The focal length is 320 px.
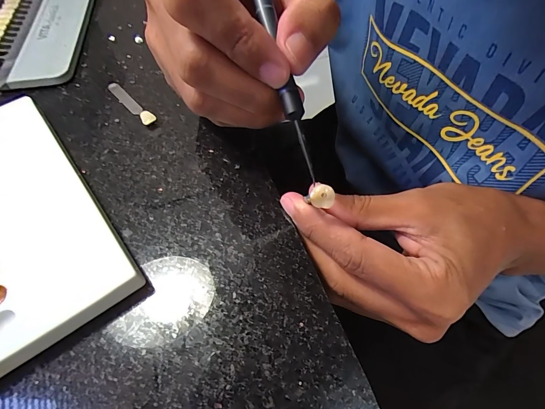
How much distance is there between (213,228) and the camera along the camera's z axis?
6.29 inches

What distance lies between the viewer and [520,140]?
0.197 metres

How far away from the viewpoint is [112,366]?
0.125 meters

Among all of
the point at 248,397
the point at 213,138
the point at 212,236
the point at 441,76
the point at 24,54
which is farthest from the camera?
the point at 24,54

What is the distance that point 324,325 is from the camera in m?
0.127

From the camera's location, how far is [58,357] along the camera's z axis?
0.423 feet

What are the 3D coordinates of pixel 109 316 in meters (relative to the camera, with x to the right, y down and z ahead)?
(-0.069, 0.048, 0.137)

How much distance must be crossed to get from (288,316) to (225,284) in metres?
0.032

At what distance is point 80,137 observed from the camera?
0.666 feet

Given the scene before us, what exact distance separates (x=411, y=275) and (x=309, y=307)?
4.6cm

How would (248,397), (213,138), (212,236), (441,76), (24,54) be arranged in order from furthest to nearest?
(24,54), (441,76), (213,138), (212,236), (248,397)

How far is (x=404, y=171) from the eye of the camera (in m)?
0.276

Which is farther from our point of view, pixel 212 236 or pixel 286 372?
pixel 212 236

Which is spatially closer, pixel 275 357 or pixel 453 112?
pixel 275 357

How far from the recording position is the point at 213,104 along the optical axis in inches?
5.89

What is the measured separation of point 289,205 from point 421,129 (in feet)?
0.547

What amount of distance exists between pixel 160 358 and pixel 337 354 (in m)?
0.071

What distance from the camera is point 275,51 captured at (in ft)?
0.424

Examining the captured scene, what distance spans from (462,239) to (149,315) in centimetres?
14.5

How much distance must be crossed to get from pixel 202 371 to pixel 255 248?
57mm

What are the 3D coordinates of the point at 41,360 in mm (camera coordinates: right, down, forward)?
(-93, 63, 129)

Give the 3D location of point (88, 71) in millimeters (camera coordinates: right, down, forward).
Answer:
(-131, -94, 248)

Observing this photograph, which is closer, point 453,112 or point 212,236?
point 212,236
